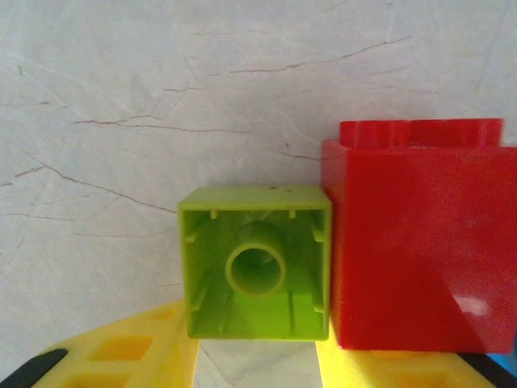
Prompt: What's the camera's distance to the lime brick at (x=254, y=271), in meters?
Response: 0.077 metres

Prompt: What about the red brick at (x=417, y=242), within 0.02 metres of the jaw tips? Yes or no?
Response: no

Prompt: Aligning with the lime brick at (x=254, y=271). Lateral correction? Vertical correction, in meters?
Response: 0.001 metres to the left; 0.022 metres up

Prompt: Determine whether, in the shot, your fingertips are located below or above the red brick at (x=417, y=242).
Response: below

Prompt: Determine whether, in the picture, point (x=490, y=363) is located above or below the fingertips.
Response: below

